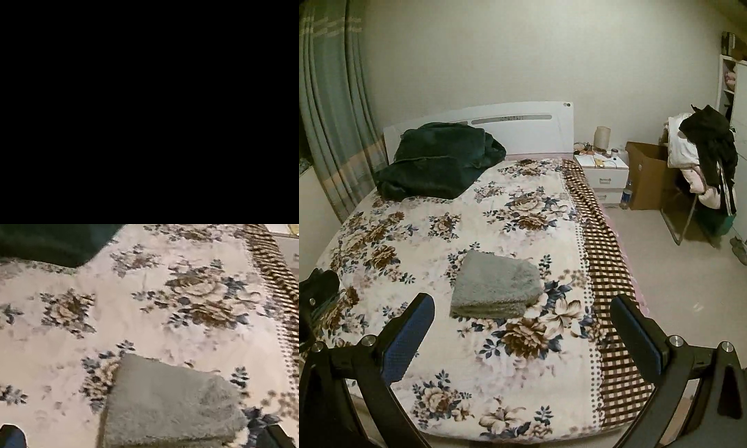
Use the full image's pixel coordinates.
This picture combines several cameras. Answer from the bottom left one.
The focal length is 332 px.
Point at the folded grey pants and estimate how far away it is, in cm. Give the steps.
Position in the image: (170, 408)
Edge pixels: (105, 405), (246, 425)
Size in the image = sqrt((246 - 105)**2 + (425 - 405)**2) = 142 px
True size ~ 31.6 cm
Distance = focal length * true size / size in the image = 332 * 31.6 / 142 = 73.9 cm
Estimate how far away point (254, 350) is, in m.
0.949
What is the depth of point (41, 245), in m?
1.260
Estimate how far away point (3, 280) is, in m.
1.204
